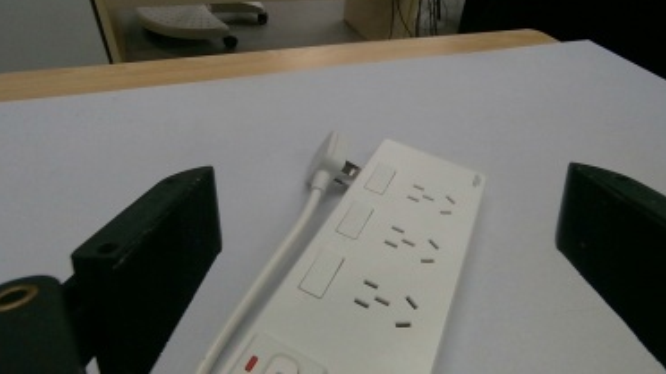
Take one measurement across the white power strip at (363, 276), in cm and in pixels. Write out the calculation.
True size ≈ 8.3 cm
Endpoints: (302, 254), (448, 308)
Apparent size = √((448 - 302)² + (308 - 254)²) = 156 px
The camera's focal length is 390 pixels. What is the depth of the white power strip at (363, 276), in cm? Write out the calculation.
Depth = focal length · true size / apparent size = 390 · 8.3 / 156 = 20.8 cm
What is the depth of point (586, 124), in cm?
41.5
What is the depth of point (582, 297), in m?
0.244
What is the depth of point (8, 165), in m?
0.271
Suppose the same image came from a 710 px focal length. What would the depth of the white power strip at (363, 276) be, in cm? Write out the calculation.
Depth = focal length · true size / apparent size = 710 · 8.3 / 156 = 37.8 cm
